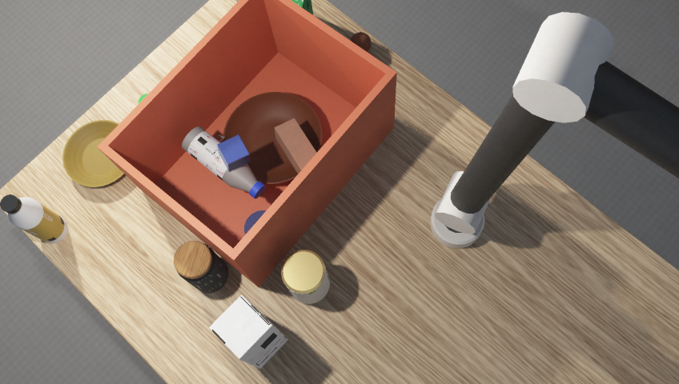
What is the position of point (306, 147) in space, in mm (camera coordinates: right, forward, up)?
(-60, 1230, 80)

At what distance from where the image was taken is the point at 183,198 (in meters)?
1.292

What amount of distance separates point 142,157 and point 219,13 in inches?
15.50

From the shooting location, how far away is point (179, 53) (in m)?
1.399

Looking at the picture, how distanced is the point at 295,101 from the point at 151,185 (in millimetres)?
361

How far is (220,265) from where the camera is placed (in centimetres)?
117.5

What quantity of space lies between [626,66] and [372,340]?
51.91 inches

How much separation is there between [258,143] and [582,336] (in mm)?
685

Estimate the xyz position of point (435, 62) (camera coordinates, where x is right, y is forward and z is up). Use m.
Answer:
(0.293, 2.068, 0.393)

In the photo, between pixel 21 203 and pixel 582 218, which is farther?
pixel 582 218

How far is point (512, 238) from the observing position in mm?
1235

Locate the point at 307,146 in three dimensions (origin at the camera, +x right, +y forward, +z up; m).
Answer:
(-0.057, 1.232, 0.083)

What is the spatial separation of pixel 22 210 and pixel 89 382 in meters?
0.831

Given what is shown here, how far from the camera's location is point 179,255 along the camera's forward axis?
1.121 m

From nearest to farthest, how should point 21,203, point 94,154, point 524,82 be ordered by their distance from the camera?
point 524,82
point 21,203
point 94,154

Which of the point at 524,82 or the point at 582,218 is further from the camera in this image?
the point at 582,218

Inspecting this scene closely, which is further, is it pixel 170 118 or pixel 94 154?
pixel 94 154

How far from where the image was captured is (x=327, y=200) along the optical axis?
125.1cm

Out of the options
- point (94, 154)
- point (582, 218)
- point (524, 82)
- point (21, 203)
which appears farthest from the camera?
point (94, 154)

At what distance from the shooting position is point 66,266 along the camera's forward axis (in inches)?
49.79

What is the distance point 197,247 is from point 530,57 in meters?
0.667

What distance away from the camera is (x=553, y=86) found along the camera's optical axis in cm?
62.8

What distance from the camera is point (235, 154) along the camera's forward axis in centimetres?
116.2
